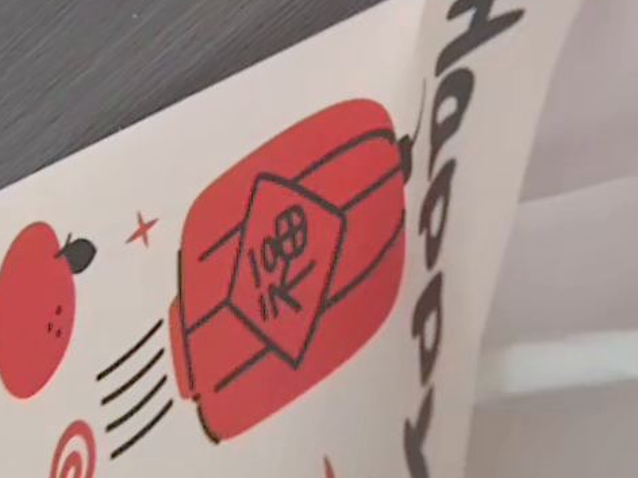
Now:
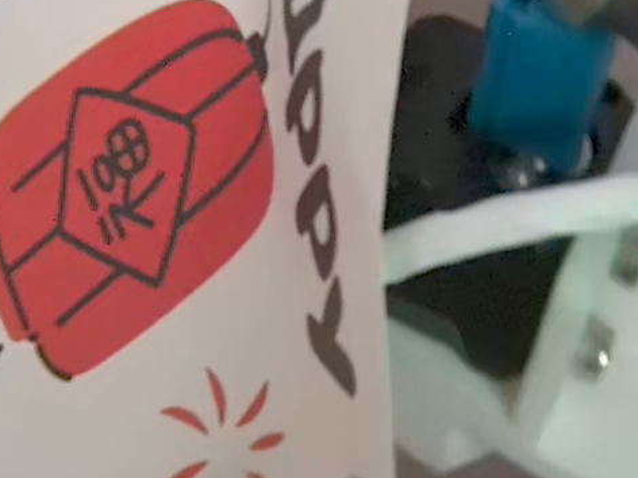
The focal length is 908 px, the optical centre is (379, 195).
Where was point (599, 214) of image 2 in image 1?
moved
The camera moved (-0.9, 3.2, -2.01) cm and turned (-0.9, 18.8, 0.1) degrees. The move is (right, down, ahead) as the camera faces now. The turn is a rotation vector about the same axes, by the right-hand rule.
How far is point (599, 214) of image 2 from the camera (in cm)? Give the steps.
Same point in image 1: it moved, so can't triangulate
Depth ≈ 9.6 cm
